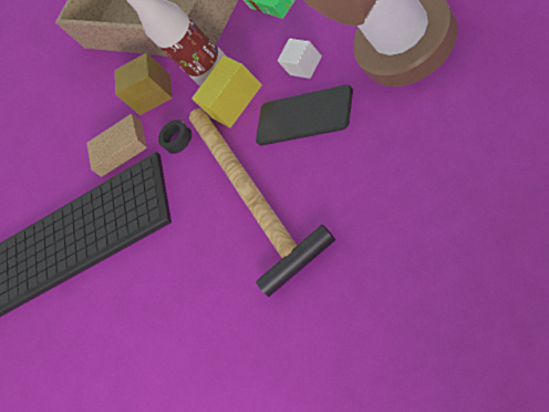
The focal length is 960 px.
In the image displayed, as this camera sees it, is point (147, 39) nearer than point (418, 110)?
No

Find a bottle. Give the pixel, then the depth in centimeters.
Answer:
(171,29), 132.7 centimeters

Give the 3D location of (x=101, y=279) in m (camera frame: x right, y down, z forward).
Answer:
(-0.250, 0.106, 1.375)

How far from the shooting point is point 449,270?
1086mm

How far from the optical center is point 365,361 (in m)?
1.089

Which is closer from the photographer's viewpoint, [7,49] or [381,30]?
[381,30]

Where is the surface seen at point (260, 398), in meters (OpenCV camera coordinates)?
(-0.017, 0.230, 1.140)

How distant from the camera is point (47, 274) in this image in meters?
1.419

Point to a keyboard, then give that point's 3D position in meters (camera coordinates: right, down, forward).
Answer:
[55, 248], at (-0.329, 0.064, 1.436)

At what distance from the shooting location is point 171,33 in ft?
4.369

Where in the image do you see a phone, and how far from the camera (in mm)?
[304, 115], 1303 mm

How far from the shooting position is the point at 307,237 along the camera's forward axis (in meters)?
1.183

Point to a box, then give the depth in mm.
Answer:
(116, 145), 1453 mm

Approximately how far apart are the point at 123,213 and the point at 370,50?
42.8 centimetres

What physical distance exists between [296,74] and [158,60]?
28.9cm

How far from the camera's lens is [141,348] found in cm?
127.5

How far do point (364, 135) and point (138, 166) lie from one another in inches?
14.39

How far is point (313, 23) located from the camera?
1.389 meters

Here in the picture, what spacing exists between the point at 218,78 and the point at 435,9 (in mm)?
320

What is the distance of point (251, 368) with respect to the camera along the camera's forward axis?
1.167 metres
